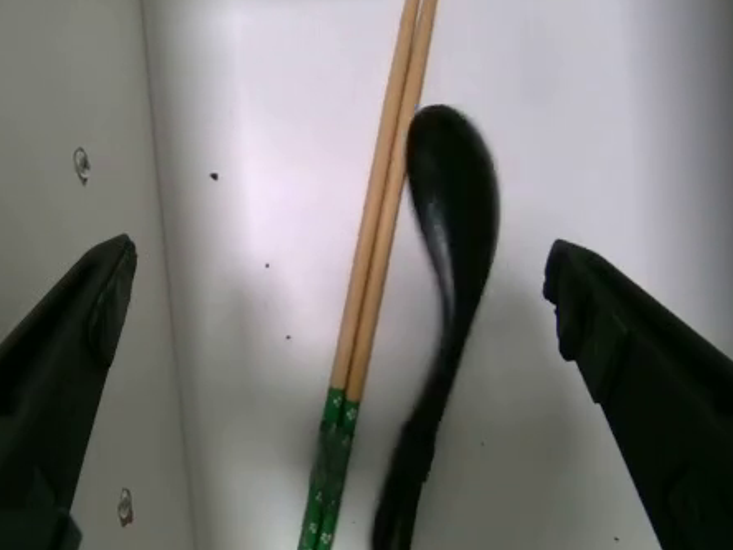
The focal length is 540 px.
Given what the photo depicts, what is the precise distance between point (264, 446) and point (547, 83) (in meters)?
0.163

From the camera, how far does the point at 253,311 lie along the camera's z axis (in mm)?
200

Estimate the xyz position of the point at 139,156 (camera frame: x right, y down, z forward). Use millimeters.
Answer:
(-80, -42, 181)

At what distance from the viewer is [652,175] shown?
0.181 metres

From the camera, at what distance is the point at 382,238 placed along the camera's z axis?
0.641 feet

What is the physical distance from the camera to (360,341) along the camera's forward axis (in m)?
0.200

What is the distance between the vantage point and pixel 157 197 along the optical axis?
7.60 inches

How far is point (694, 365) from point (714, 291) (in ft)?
0.365

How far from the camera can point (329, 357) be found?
20.1 cm

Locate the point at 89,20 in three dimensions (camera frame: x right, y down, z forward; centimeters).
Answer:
(-8.3, -7.7, 15.2)

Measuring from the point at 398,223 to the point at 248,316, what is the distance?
0.066m

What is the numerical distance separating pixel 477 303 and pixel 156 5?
16.0 cm

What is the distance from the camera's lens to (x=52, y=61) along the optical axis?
0.129 meters

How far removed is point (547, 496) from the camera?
0.198 meters
